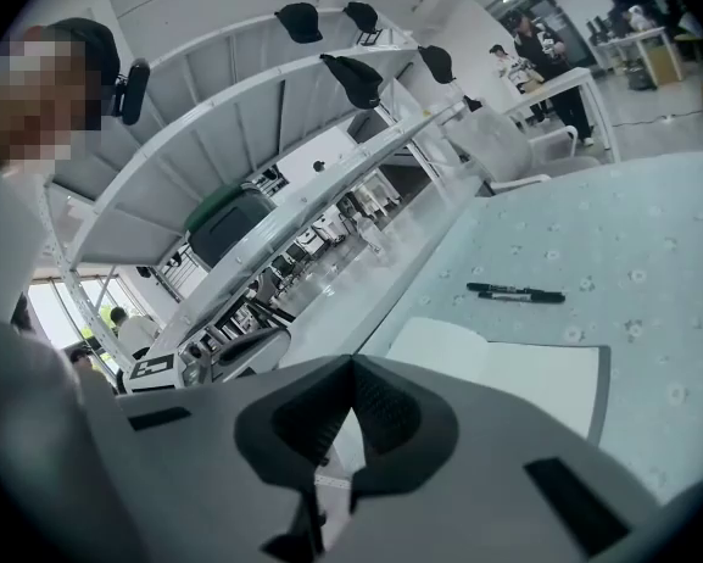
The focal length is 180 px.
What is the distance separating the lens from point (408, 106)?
1.074m

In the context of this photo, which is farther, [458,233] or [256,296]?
[256,296]

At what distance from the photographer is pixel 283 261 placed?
18.568 feet

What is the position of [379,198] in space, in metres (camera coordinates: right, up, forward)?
(0.568, 1.686, 3.464)

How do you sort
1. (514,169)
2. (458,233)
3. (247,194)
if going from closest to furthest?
1. (458,233)
2. (247,194)
3. (514,169)

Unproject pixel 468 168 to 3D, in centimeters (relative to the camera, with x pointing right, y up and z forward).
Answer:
(75.3, 71.1, 92.9)

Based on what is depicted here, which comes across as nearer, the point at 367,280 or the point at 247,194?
the point at 247,194

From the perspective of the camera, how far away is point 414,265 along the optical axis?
1.873 feet

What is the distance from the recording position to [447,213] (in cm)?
66.4

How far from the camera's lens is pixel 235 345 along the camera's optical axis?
0.215 m

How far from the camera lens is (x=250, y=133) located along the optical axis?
587 millimetres

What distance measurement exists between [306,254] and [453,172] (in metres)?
5.064

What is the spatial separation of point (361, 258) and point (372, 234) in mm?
405

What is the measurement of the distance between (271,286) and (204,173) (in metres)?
1.328

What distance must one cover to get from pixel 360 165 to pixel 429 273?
0.384 metres

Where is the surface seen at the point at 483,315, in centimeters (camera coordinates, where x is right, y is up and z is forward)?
(21.3, -5.8, 26.1)

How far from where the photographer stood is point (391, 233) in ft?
3.308

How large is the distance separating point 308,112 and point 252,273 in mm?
923

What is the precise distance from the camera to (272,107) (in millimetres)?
534

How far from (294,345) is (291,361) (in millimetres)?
106

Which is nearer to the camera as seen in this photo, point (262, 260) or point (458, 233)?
point (458, 233)

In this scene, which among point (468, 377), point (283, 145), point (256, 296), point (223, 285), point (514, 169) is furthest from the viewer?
point (256, 296)

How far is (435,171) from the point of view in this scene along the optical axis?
4.407ft
